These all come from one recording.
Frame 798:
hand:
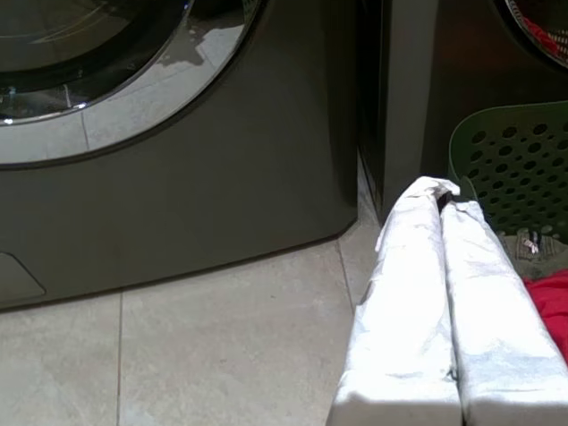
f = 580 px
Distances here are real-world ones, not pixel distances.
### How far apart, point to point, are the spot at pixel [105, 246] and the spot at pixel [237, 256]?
Best guess: 18.2 centimetres.

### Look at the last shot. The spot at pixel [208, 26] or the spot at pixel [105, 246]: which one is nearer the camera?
I'd say the spot at pixel [208, 26].

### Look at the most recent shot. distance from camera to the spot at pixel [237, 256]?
The depth is 89.1 centimetres.

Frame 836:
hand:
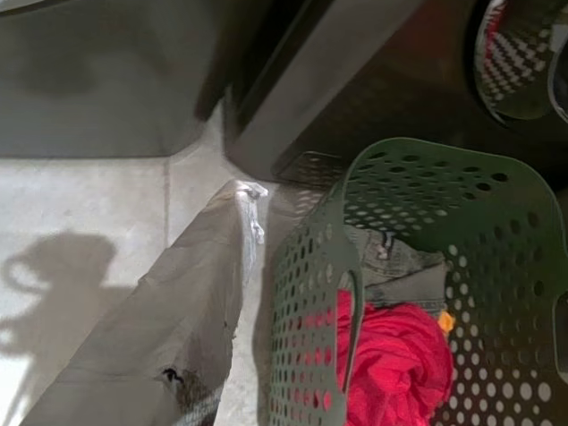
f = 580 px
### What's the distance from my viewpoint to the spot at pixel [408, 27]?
It's 45.1 centimetres away.

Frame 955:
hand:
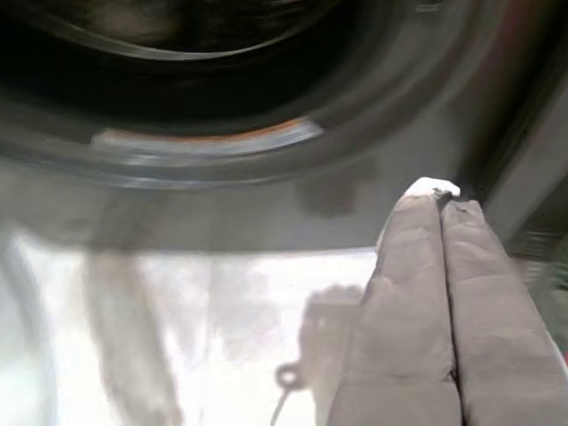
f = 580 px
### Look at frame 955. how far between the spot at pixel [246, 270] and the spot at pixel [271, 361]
Roughly 15.0 centimetres in a straight line.

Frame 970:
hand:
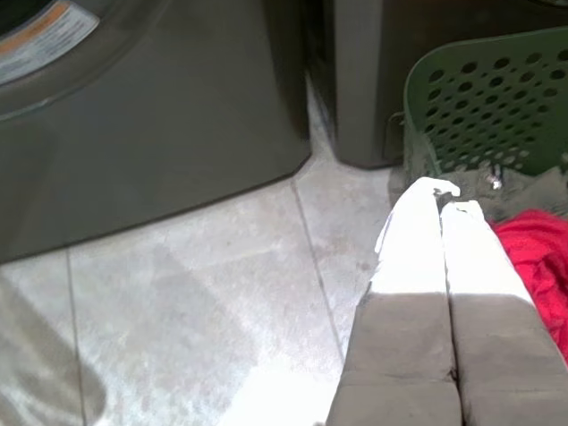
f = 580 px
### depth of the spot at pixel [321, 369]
Roughly 76.4 centimetres.

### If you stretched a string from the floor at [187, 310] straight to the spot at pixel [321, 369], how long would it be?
20.0 centimetres

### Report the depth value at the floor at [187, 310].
It's about 82.0 centimetres away.

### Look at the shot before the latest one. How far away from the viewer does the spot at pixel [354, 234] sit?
The spot at pixel [354, 234] sits about 84.7 centimetres away.

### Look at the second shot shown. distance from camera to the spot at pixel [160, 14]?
Approximately 47.0 centimetres.

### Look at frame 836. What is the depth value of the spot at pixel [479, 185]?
Close to 66.3 centimetres.

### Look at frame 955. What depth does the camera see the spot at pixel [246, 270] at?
That's 95.9 centimetres.

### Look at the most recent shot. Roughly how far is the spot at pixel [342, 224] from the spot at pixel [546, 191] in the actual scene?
That's roughly 29.4 centimetres.

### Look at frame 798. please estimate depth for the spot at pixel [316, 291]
Estimated at 87.6 centimetres.

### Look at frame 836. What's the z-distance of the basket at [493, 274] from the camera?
Roughly 69.3 centimetres from the viewpoint.

